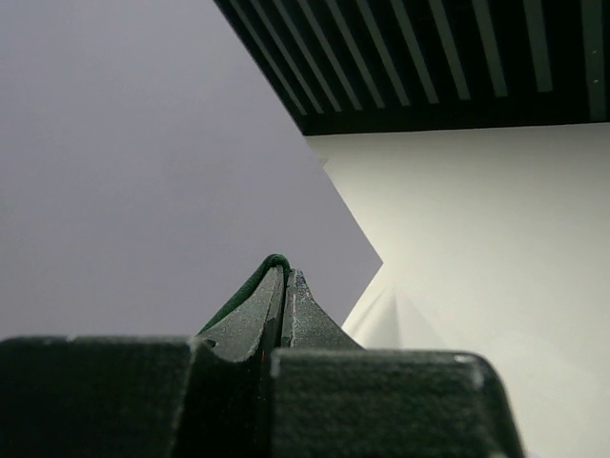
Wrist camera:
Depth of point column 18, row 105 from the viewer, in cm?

Around 57.5 cm.

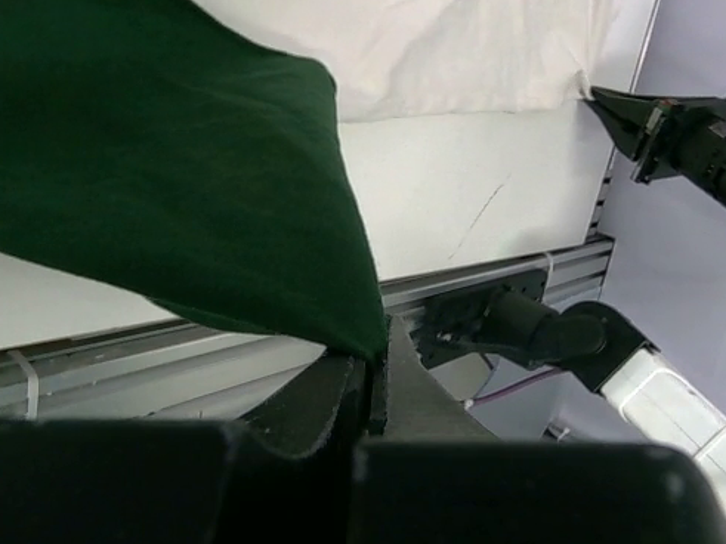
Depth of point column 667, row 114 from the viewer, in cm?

Around 46.3 cm.

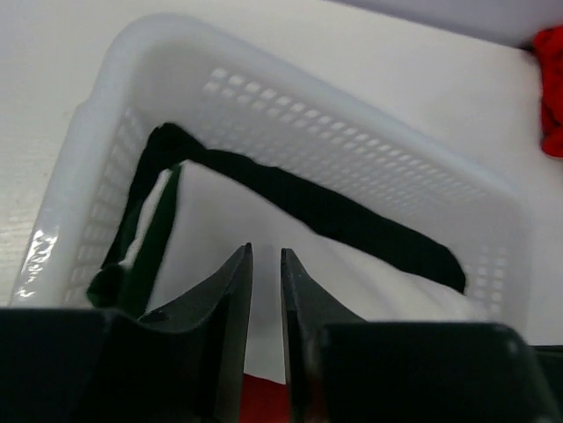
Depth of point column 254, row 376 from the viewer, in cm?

Around 19.7 cm.

